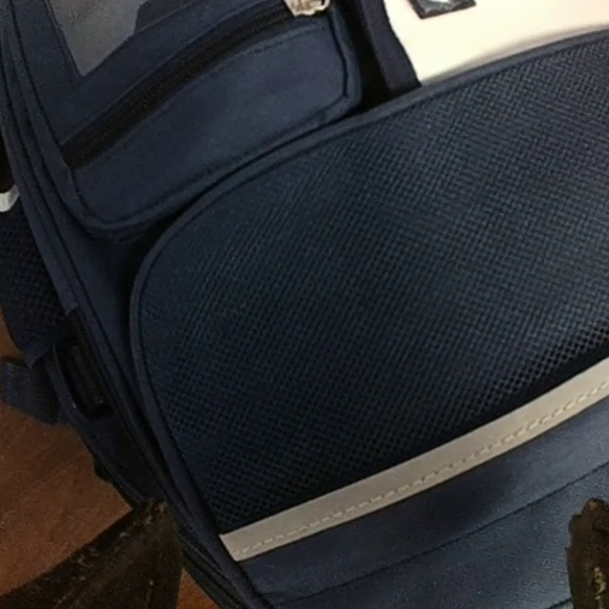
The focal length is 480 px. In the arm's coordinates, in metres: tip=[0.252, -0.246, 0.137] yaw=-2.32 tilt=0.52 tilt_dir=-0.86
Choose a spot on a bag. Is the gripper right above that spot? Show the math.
Bag: at (372, 301)
Going straight down, the gripper lands at: (367, 492)
Error right in the picture: about 0.001 m
Error up in the picture: about 0.052 m
Picture right, in the arm's axes = (cos(yaw), sin(yaw)) = (cos(-2.32), sin(-2.32)) = (-0.681, -0.732)
Picture up, in the arm's axes = (-sin(yaw), cos(yaw)) = (0.732, -0.681)
Move = error right * picture right + error up * picture up = 0.001 * (-0.681, -0.732) + 0.052 * (0.732, -0.681) = (0.037, -0.036) m
Goal = tip + move = (0.252, -0.246) + (0.037, -0.036) = (0.289, -0.282) m
Length of the move = sqrt(0.037^2 + (-0.036)^2) = 0.052 m
Lined up (within 0.02 m)? 0.052 >= 0.02, so no
